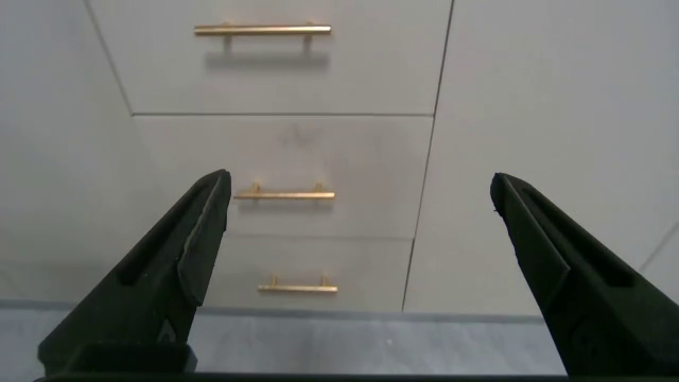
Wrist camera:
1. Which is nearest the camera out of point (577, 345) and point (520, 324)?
point (577, 345)
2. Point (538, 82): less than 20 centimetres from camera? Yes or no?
no
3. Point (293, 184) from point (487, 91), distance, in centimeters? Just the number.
30.5
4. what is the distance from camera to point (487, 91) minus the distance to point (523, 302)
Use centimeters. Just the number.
-32.9
